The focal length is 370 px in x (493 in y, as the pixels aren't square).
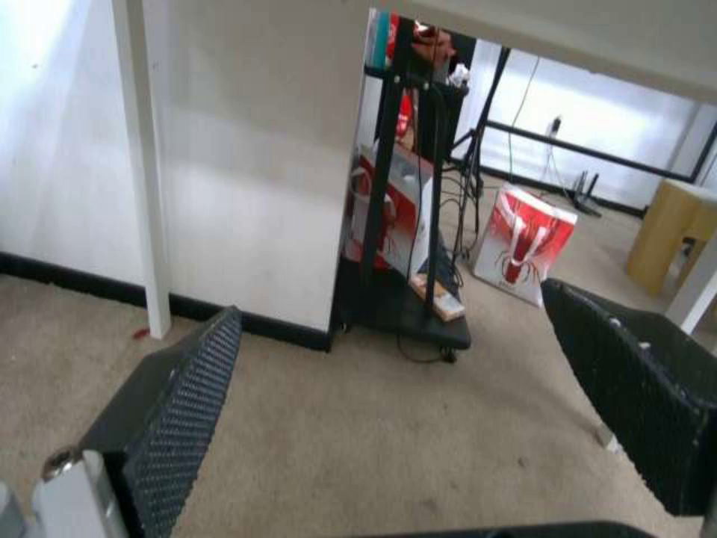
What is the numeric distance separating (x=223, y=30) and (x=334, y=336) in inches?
25.03

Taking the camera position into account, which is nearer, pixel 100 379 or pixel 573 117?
pixel 100 379

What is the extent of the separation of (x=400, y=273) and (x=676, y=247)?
1.496m

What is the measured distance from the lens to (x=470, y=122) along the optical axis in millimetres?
2735

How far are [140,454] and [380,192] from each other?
917 mm

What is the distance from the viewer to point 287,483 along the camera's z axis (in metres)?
0.711

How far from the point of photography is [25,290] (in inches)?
36.96

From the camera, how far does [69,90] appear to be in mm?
792

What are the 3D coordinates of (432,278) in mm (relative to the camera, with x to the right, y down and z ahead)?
(212, 5, 1049)

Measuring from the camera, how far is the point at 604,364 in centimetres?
8.7

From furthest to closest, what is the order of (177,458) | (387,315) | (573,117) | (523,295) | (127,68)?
(573,117), (523,295), (387,315), (127,68), (177,458)

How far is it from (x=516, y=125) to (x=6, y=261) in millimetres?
2932

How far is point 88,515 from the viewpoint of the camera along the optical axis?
0.061 metres

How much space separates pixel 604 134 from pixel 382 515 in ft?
9.894

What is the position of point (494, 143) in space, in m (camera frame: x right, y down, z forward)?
(1.053, -0.782, 2.831)

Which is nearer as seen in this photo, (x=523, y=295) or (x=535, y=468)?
(x=535, y=468)

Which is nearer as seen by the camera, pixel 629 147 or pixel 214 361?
pixel 214 361

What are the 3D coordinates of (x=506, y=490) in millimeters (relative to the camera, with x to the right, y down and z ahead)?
(325, 356, 804)

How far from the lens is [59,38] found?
0.754m

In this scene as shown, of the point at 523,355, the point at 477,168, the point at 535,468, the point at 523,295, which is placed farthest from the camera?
the point at 477,168

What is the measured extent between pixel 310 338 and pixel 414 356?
0.311 m

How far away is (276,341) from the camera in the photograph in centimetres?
99.4

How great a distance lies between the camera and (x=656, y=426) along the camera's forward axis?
0.072 m
